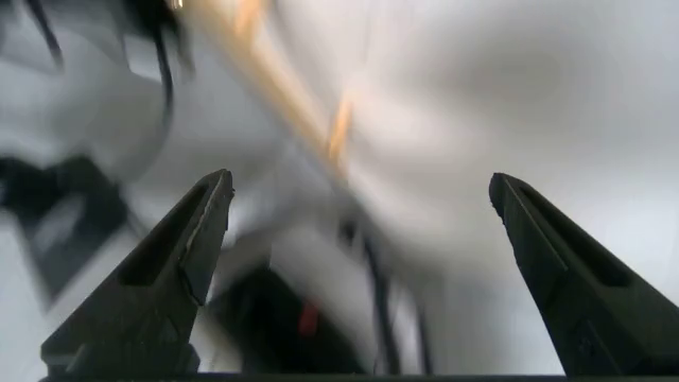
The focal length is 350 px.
Question: How far is pixel (x=164, y=300) away from pixel (x=595, y=330) (m)? No need to be exact.
Answer: 0.09 m.

Question: How far apart, point to point, are pixel (x=543, y=263) and pixel (x=163, y=310) (m)? No need to be exact.
Answer: 0.10 m.

Question: Length of the straight line joining pixel (x=194, y=210) and pixel (x=562, y=264) (m)? No need to be exact.
Answer: 0.10 m.

Question: For this image, determine the depth of pixel (x=562, y=264). Answer in m. No need to be exact.
Answer: 0.08 m.

Question: Which sits closer to the camera, pixel (x=194, y=210) or pixel (x=163, y=310), in this frame?
Answer: Pixel (x=163, y=310).

Question: Estimate depth: pixel (x=543, y=263). Answer in m. No need to be exact.
Answer: 0.09 m.

Question: Tell me the distance from the viewpoint to pixel (x=156, y=289). Answer in m. No need to be exact.
Answer: 0.08 m.

Question: How much distance separates the camera from pixel (x=164, y=300) (m)? No need to be exact.
Answer: 0.08 m.

